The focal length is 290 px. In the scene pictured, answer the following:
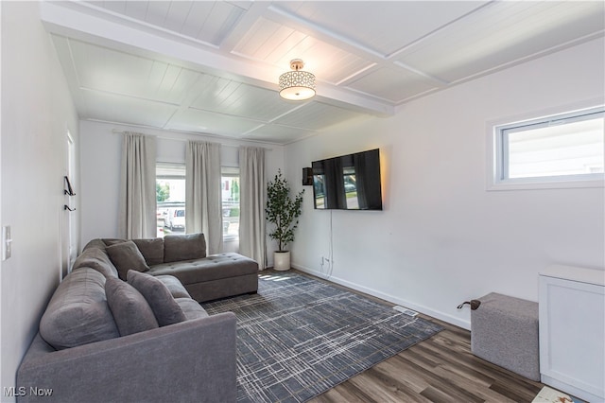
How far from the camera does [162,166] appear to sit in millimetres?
4766

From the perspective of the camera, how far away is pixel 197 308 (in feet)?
7.68

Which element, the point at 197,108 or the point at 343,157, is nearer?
the point at 197,108

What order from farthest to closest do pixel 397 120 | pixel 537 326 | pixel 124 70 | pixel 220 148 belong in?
pixel 220 148
pixel 397 120
pixel 124 70
pixel 537 326

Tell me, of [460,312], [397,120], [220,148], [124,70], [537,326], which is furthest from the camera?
[220,148]

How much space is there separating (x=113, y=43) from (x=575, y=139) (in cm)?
356

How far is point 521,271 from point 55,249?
3.81 m

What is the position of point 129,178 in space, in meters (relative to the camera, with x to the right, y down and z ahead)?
(-2.55, -0.34, 4.30)

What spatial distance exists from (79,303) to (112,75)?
6.94 feet

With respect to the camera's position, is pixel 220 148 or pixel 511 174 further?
pixel 220 148

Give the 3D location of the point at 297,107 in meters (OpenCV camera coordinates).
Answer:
(-0.06, -1.16, 3.58)

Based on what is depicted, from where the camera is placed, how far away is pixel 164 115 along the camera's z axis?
3902 millimetres

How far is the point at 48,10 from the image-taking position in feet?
5.59

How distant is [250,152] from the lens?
5473 millimetres

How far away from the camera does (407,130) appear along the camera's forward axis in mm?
3541

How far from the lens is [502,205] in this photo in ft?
8.87

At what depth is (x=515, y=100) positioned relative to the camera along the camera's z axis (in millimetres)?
2619

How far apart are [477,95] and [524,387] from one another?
251 centimetres

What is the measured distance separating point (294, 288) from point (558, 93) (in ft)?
12.2

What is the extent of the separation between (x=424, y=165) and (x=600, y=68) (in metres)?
1.55

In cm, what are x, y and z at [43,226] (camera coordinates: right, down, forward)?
(-153, 15, 171)

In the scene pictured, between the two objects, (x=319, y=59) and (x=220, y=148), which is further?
(x=220, y=148)

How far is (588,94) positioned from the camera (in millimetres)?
2234
